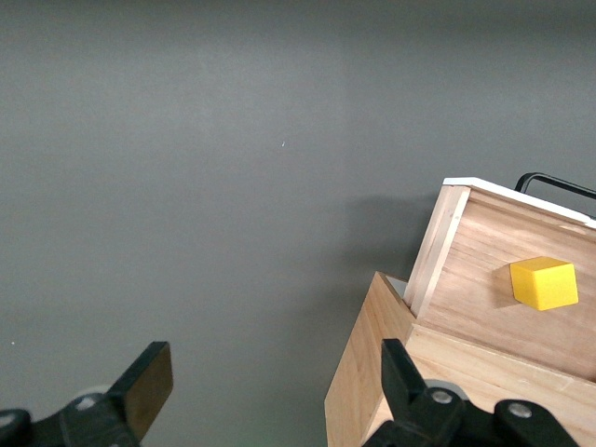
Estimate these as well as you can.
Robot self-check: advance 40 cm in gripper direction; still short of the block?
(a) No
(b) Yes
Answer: a
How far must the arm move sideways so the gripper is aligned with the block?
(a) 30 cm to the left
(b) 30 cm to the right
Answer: b
